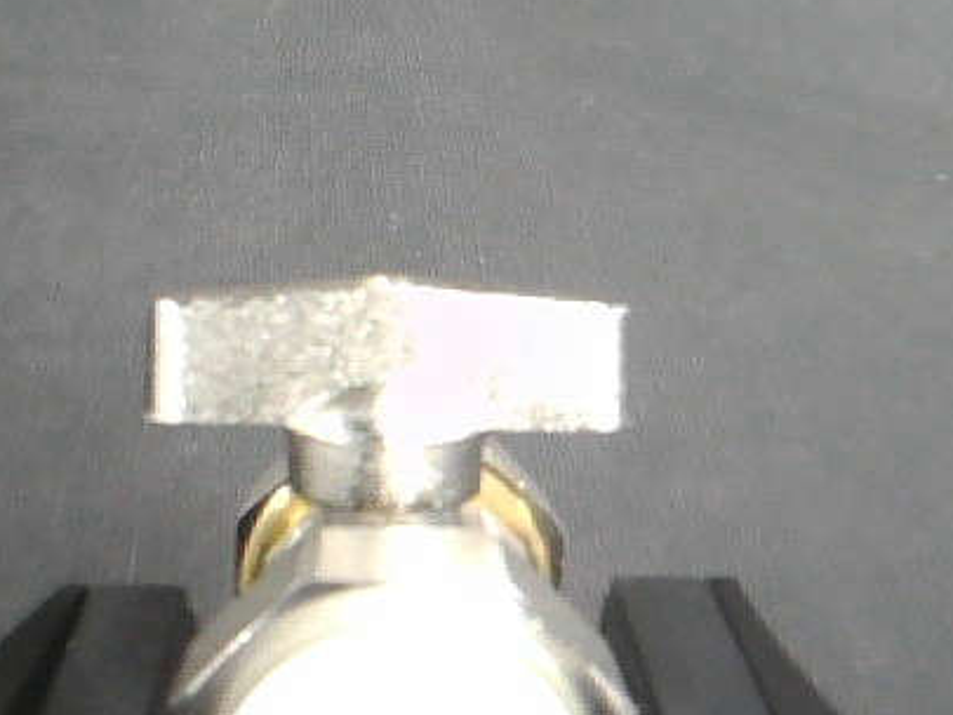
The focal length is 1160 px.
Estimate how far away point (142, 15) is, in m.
0.51
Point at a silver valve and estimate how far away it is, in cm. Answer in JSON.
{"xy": [387, 375], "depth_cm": 10.3}
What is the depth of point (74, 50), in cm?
49.5
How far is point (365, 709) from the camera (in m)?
0.09
